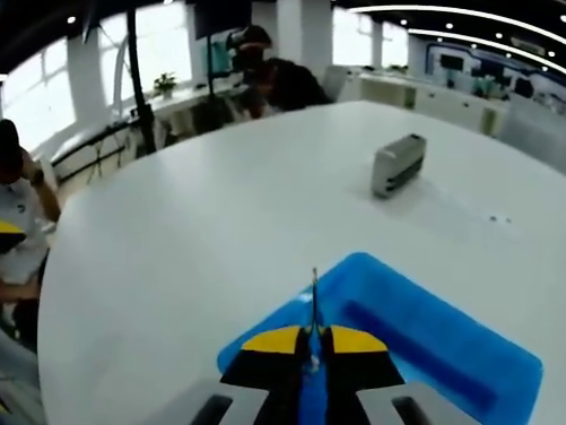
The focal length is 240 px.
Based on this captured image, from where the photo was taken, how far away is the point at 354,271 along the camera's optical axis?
0.518ft

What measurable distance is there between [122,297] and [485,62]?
5744mm

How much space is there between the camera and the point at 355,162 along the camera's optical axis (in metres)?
0.410

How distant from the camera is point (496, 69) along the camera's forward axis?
258.6cm

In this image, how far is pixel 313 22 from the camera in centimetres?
270.9

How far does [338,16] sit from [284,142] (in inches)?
190.28

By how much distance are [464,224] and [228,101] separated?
206.9cm

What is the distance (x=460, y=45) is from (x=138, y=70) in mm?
5911

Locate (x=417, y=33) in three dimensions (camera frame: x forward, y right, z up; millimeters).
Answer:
(3782, 3011, 4283)

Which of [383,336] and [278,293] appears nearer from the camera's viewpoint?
[383,336]

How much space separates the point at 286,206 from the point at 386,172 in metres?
0.138

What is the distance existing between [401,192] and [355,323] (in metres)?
0.226

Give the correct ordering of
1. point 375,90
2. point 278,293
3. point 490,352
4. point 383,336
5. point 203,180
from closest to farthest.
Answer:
1. point 490,352
2. point 383,336
3. point 278,293
4. point 203,180
5. point 375,90

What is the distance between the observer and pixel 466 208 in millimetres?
274

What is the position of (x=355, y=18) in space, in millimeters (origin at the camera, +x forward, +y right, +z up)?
(3600, 1354, 4061)

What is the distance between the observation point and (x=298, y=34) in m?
2.754

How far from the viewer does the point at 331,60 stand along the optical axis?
3.321 metres

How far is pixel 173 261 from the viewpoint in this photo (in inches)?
9.63

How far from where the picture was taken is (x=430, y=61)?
3.954m

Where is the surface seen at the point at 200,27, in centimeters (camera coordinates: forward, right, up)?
(121.1, -61.8, 125.1)

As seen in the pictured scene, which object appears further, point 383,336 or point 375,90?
point 375,90

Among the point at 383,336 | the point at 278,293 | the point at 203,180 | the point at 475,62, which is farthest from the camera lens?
the point at 475,62

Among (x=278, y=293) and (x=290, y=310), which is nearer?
(x=290, y=310)
